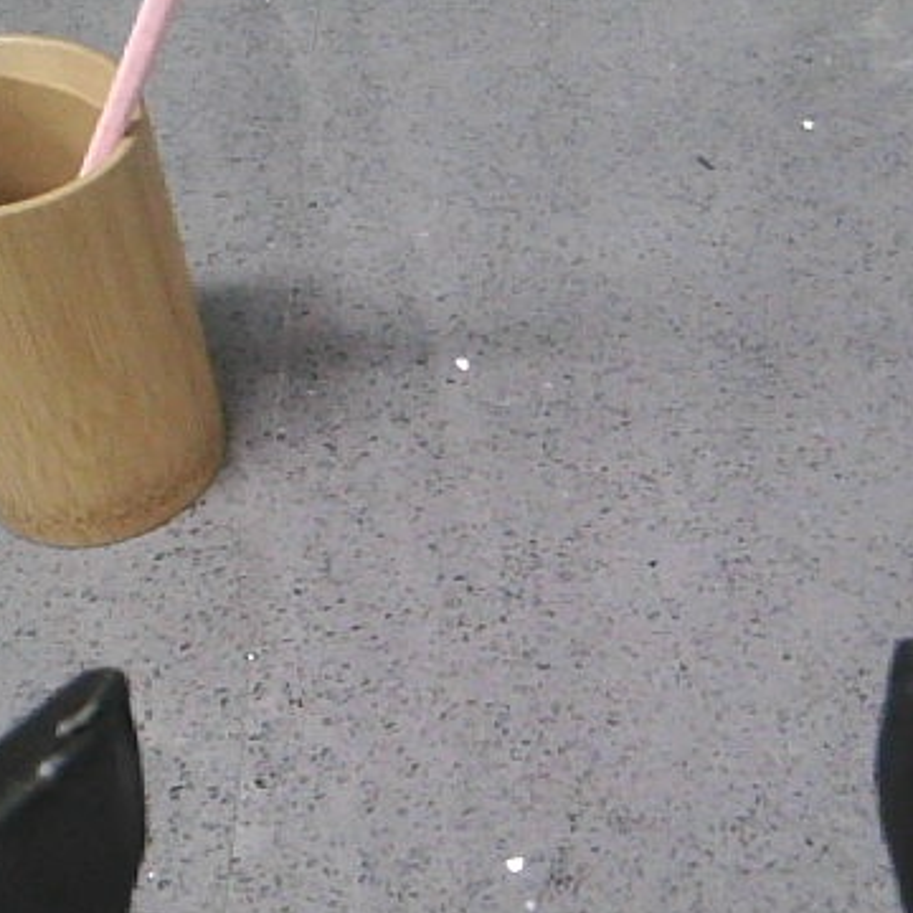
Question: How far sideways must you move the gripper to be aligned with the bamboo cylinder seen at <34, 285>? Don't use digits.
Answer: left: twelve centimetres

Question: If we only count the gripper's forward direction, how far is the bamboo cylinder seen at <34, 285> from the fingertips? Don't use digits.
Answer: twenty centimetres

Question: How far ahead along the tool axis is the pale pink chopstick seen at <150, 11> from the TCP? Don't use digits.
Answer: twenty centimetres

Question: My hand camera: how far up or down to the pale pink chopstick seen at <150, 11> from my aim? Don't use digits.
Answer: up: five centimetres

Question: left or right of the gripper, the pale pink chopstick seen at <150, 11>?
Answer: left

